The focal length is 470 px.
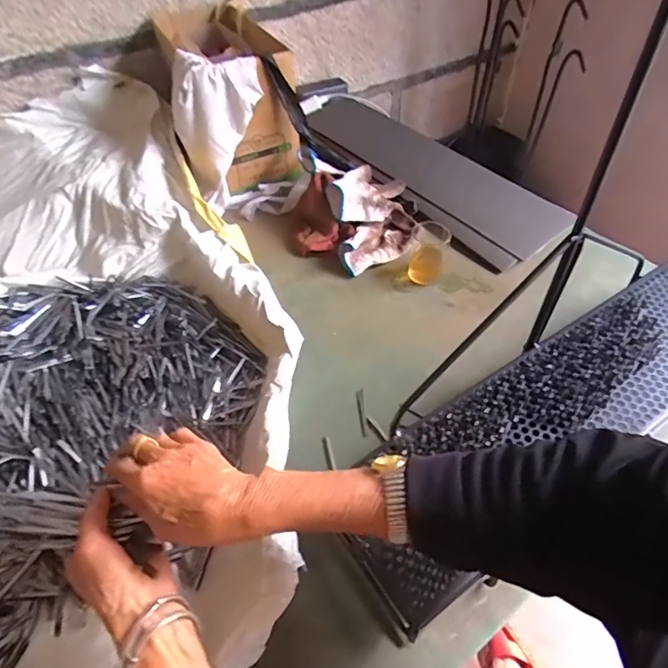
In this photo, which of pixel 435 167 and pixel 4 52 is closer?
pixel 4 52

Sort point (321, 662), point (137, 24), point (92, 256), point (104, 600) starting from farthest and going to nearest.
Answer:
point (137, 24), point (92, 256), point (321, 662), point (104, 600)

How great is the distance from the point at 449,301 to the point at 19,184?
758mm

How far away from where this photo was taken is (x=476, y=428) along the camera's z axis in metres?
0.49

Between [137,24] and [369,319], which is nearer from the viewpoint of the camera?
[369,319]

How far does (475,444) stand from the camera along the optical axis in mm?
478

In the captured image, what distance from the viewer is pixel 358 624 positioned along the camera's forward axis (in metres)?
0.44

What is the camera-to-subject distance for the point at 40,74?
851 mm

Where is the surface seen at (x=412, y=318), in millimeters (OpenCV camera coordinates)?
(117, -23, 712)

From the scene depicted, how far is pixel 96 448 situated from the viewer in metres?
0.54

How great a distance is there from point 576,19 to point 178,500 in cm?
124.4

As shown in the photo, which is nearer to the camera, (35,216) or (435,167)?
(35,216)

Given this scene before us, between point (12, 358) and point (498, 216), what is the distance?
3.106ft

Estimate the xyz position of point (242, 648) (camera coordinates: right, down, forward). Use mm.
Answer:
(-74, 254, 383)

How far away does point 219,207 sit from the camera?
88.0 centimetres

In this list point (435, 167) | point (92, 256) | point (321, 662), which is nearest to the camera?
point (321, 662)

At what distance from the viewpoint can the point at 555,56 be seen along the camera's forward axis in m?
1.21

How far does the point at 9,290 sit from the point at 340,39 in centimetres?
102.6

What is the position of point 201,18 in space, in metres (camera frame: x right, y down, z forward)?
(-0.266, -0.631, 0.950)

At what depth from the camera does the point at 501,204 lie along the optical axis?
1.02 m

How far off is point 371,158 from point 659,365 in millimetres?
815

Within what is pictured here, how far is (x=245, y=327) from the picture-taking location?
673 millimetres

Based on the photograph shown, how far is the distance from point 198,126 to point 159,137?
0.376 ft
